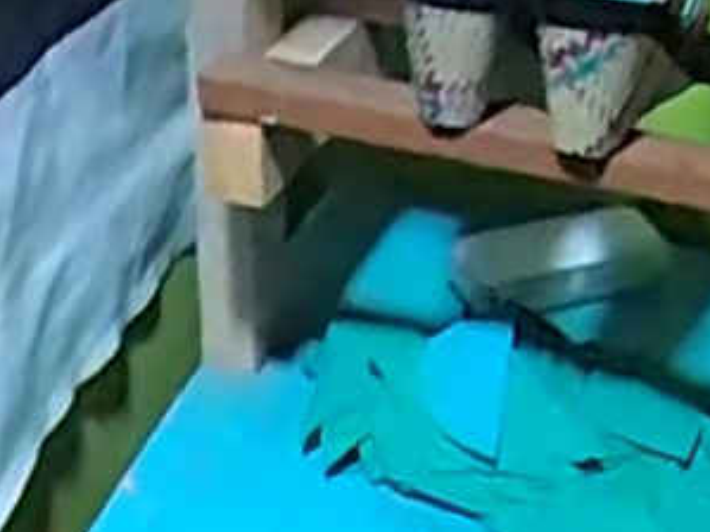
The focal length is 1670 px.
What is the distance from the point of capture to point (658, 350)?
114.9 cm

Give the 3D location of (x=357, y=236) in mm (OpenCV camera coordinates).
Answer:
(2, -20, 1110)

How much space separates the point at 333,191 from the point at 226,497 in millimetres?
230

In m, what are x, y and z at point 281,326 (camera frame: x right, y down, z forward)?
(-0.048, 0.040, 1.110)

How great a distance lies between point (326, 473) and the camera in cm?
98.3

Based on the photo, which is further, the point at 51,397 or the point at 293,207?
the point at 293,207

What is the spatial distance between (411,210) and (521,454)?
23.9 centimetres

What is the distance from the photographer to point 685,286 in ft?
3.731

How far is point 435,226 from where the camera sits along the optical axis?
3.708 ft

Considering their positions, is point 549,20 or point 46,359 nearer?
point 549,20

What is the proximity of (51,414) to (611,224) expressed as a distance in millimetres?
396

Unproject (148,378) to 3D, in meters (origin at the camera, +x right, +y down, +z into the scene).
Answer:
(-0.130, 0.071, 1.075)

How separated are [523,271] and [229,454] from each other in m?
0.256

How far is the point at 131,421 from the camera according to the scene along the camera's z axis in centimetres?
107.4

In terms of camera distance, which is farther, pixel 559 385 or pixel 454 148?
pixel 559 385

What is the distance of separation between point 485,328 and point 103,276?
22.7cm

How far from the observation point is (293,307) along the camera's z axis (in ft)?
3.623

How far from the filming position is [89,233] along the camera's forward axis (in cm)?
96.7

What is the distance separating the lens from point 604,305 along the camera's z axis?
1.142 m

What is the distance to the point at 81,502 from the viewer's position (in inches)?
41.85

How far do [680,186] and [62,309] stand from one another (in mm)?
360

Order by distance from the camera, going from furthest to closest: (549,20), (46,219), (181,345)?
(181,345), (46,219), (549,20)

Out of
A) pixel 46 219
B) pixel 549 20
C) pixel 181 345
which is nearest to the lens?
pixel 549 20
